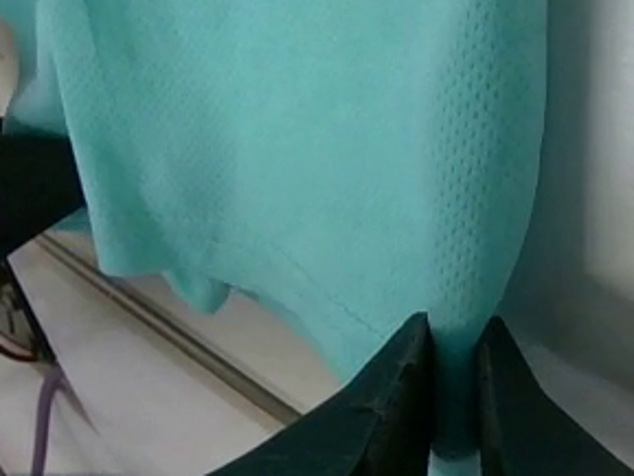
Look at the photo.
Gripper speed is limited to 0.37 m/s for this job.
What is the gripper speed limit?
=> The gripper speed limit is 0.37 m/s.
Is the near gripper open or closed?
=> Closed, pinching material
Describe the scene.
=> A teal cloth with a dimpled texture hangs across the view, pinched between two dark gripper fingers at the bottom. Behind it are pale surfaces with a metal strip running diagonally. Another dark shape is at the left edge, with a purple cable below it.
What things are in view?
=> Teal cloth, dark gripper fingers, metal strip, purple cable, pale surfaces
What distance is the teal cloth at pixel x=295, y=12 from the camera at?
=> 15.1 centimeters
